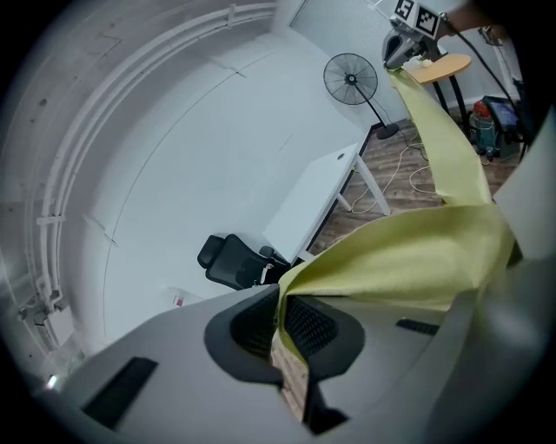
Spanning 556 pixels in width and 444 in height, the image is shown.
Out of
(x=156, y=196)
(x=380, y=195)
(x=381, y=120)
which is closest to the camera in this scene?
(x=380, y=195)

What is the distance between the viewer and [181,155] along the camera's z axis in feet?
3.626

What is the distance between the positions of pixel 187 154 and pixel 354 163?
1557 mm

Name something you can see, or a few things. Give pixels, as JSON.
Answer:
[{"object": "cloth", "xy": [407, 261]}]

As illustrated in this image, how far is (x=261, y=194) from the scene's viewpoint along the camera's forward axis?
57.58 inches

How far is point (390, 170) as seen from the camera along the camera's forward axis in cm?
124.7

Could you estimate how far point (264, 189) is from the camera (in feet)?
4.817

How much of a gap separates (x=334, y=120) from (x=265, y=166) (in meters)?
1.451

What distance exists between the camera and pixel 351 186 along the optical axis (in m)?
1.705

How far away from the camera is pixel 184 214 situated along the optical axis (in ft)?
3.950

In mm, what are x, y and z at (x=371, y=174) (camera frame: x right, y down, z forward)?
(720, -351, 846)

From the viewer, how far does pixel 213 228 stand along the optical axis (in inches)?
52.19

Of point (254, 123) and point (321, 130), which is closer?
point (254, 123)

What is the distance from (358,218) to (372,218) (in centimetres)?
17.2

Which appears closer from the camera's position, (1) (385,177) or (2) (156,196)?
(2) (156,196)

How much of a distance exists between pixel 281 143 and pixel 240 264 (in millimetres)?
1482

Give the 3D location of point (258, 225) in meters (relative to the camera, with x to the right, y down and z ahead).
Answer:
(-0.219, 0.054, 1.497)

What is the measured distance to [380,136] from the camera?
1675mm
